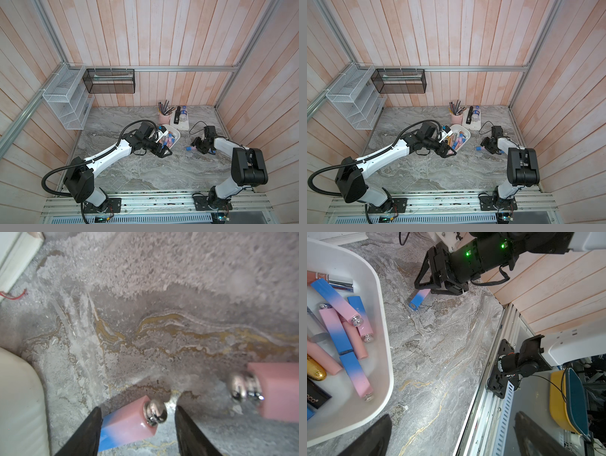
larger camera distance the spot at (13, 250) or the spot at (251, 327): spot at (13, 250)
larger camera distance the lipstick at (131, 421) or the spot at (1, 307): spot at (1, 307)
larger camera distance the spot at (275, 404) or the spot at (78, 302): spot at (78, 302)
